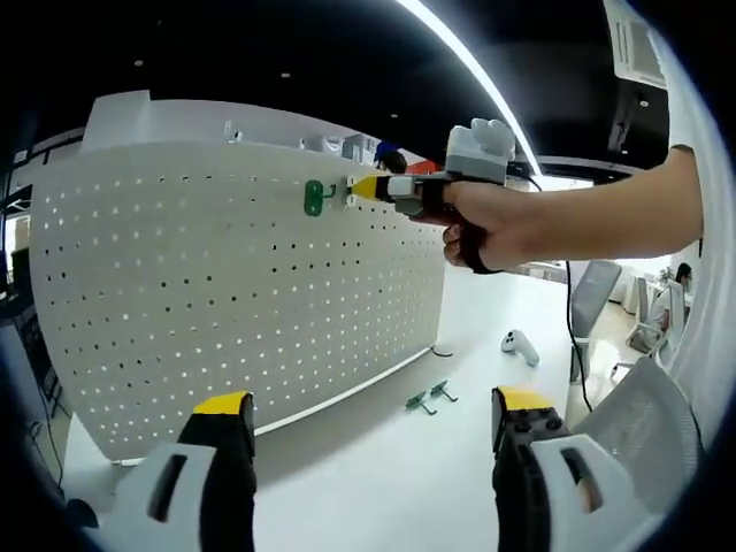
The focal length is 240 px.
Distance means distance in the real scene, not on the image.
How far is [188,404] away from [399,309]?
0.379 m

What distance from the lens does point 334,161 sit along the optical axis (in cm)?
28.8

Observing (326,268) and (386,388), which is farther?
(386,388)

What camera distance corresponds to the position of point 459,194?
0.208 m

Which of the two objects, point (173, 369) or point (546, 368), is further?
point (546, 368)

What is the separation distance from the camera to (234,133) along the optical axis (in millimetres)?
1669

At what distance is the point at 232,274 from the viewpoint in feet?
0.751

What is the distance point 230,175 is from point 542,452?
0.300 meters

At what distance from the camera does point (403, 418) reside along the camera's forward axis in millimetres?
340

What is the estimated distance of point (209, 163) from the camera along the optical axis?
184 mm

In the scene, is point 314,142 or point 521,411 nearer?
point 521,411

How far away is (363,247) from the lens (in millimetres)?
356

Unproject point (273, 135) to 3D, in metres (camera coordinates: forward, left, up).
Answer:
(2.322, 1.159, 1.720)

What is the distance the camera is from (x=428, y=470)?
233 millimetres

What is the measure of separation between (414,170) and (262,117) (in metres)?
2.878

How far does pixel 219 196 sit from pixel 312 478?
33.6 centimetres

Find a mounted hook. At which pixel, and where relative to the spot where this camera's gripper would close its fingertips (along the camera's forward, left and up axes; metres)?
(315, 197), offset (0.156, 0.066, 0.153)

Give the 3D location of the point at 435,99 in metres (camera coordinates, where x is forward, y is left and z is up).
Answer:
(2.515, -0.855, 2.439)
